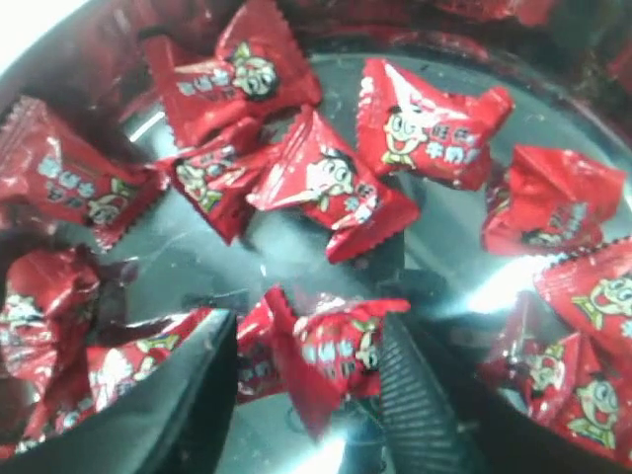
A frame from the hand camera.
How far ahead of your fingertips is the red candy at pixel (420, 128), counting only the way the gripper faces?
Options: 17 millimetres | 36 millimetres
17 millimetres
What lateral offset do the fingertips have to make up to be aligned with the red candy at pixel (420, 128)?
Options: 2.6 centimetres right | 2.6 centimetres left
2.6 centimetres right
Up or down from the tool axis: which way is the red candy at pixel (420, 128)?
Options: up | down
up
